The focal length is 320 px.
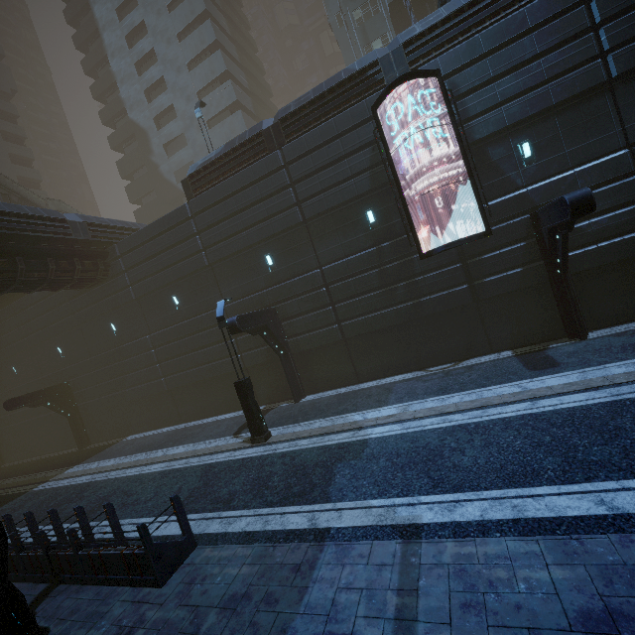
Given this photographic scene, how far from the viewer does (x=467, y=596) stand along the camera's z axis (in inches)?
162

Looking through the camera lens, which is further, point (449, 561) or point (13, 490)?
point (13, 490)

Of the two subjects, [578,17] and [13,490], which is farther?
[13,490]

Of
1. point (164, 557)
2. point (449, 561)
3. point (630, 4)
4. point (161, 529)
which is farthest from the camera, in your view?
point (630, 4)

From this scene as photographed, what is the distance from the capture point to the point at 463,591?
4.19m

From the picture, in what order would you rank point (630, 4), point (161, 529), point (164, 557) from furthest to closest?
point (630, 4) > point (161, 529) > point (164, 557)

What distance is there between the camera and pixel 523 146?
11.9 m

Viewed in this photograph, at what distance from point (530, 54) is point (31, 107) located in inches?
3525

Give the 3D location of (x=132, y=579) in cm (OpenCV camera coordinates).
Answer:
(-374, 531, 642)

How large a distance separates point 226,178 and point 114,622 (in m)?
17.0

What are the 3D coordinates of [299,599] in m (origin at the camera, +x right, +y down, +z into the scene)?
(-0.28, 4.35, 4.89)

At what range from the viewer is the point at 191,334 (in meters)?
18.8

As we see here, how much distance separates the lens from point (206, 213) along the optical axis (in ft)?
55.6

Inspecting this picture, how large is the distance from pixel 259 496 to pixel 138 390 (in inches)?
630

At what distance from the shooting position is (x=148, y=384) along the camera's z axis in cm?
2027

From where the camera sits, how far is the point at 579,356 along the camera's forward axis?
10.2 m

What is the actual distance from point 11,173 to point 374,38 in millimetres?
45219

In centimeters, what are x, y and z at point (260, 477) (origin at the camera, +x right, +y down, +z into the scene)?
(-167, 469, 929)

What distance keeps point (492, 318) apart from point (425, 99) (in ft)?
30.4

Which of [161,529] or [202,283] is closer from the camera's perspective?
[161,529]

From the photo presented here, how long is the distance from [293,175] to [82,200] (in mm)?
76608

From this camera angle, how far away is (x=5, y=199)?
27.8m

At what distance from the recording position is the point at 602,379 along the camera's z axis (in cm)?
827
